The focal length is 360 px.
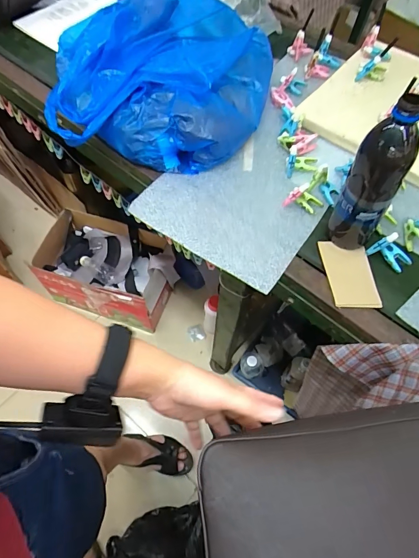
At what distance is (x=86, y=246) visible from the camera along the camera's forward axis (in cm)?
124.2

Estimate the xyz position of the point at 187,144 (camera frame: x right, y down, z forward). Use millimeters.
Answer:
(-35, -213, 575)

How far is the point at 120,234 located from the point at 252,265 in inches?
30.92

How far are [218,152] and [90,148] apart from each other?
9.35 inches

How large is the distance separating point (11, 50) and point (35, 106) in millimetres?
181

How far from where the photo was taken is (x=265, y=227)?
1.848 ft

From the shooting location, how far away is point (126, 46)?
2.005 ft

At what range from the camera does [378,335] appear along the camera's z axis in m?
0.488

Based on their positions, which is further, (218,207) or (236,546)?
(218,207)

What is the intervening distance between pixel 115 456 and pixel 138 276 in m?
0.519

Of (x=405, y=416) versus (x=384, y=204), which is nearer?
(x=405, y=416)

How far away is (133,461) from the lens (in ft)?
3.198

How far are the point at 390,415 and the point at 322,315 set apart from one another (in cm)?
19.0

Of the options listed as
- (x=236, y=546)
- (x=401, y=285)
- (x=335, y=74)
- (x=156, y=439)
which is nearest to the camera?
(x=236, y=546)

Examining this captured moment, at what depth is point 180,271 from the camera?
49.26 inches

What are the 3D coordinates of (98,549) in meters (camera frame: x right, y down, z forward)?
(-0.274, 0.669, 0.894)

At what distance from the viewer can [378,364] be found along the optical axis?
50.1 centimetres

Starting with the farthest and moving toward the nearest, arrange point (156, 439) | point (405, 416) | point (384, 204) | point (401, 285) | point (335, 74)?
point (156, 439) → point (335, 74) → point (401, 285) → point (384, 204) → point (405, 416)

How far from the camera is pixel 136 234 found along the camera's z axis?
1.182 meters

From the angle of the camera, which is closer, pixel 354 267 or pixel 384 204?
pixel 384 204

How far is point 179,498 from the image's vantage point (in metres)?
1.013

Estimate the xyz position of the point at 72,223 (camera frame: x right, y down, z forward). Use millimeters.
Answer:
(-475, -194, 1246)

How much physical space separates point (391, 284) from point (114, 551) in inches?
36.24
